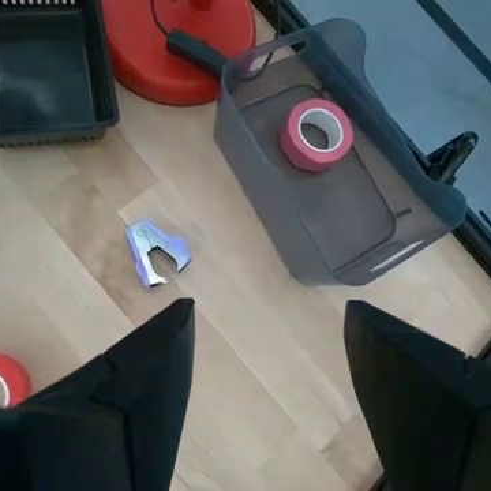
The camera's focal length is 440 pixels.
How far must I translate sideways so my jaws align with the silver staple remover at x=146, y=239? No need to be exact. Tell me briefly.
Answer:
Best guess: 8 cm left.
Please give the three-axis offset from the jaws to the pink tape roll at x=314, y=134. No need to be exact. Tell me briefly.
Answer:
Should be 6 cm right, 1 cm up and 33 cm forward.
How far should the end effector advance along its axis to be level with the silver staple remover at x=146, y=239? No need to be exact. Tell me briefly.
Answer:
Approximately 24 cm.
What forward advance puts the fingertips level with the grey bin at x=345, y=205? No need to be exact. Tell me briefly.
Answer:
Still 31 cm.
how far sideways is the grey bin at x=345, y=205 from the tool tip
No need to be exact. Tell me briefly.
Answer:
About 10 cm right.
